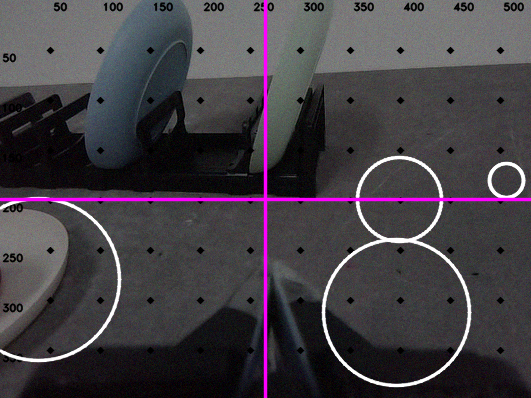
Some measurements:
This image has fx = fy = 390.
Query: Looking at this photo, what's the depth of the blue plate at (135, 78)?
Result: Somewhere near 35.2 cm.
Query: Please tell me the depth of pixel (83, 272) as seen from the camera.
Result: 33.4 cm from the camera.
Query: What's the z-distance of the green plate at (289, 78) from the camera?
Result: 30.0 cm from the camera.
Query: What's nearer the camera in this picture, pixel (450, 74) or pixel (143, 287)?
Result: The closer one is pixel (143, 287).
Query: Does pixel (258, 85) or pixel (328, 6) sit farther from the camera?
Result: That's pixel (258, 85).
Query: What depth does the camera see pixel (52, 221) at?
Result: 35.4 cm or so.
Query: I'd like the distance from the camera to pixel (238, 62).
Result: 77.5 cm.
